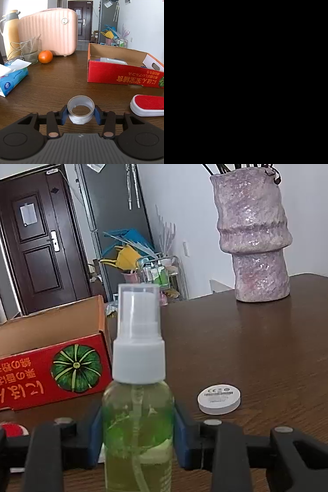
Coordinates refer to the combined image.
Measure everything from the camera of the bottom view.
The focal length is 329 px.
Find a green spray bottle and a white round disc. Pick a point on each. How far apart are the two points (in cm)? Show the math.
Green spray bottle: at (138, 409), depth ≈ 11.3 cm
White round disc: at (219, 399), depth ≈ 29.3 cm
Gap in the image plane ≈ 8.3 cm
Depth gap = 29.3 - 11.3 = 18.0 cm
Straight-line distance = √(gap in the image plane² + depth gap²) = √(8.3² + 18.0²) = 19.8 cm
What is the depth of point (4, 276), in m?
4.381
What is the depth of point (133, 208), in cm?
295.1
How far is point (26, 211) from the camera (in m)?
4.394
